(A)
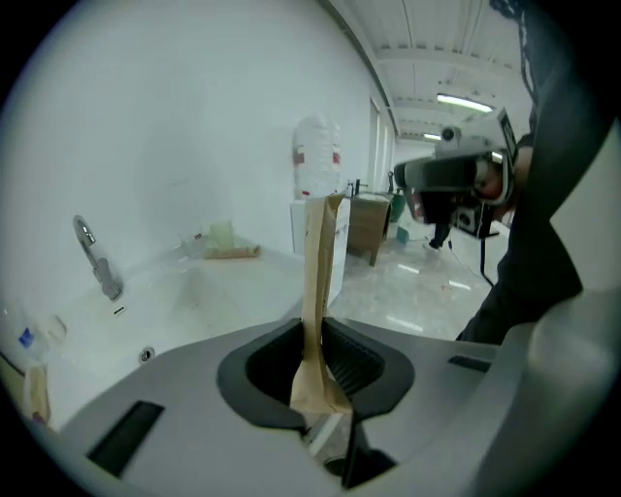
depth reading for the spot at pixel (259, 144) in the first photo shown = 0.605 m
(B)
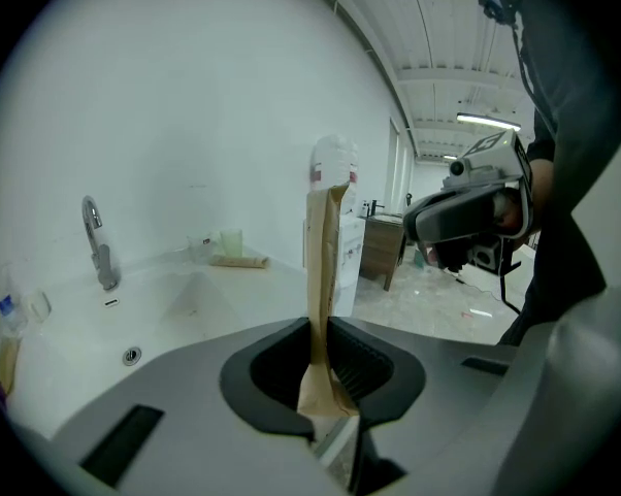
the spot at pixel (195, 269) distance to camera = 0.445 m
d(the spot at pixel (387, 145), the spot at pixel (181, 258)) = 2.721 m
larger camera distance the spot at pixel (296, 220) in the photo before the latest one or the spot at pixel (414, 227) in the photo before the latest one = the spot at pixel (414, 227) in the photo before the latest one
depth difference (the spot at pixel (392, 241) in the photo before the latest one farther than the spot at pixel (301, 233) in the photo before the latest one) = 1.349 m
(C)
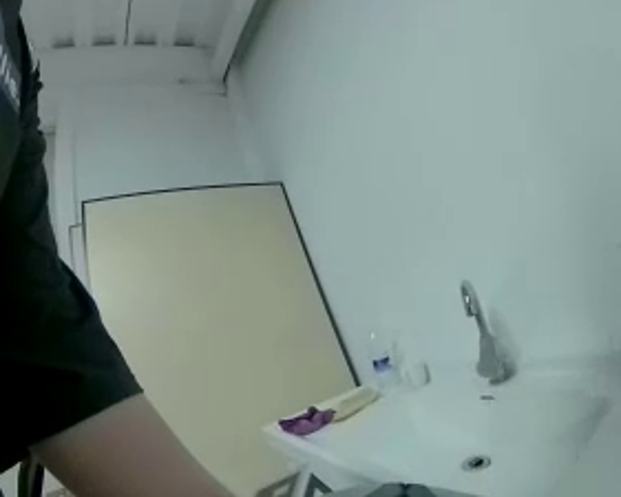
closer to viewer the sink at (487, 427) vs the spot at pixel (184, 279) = the sink at (487, 427)
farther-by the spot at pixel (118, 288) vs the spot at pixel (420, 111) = 0.347 m
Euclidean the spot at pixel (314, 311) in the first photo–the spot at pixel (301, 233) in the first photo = 0.871 m
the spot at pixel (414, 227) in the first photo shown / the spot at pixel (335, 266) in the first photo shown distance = 2.889 m
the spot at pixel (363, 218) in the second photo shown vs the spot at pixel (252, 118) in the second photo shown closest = the spot at pixel (252, 118) in the second photo shown
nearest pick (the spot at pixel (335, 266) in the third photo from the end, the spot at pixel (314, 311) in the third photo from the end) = the spot at pixel (314, 311) in the third photo from the end
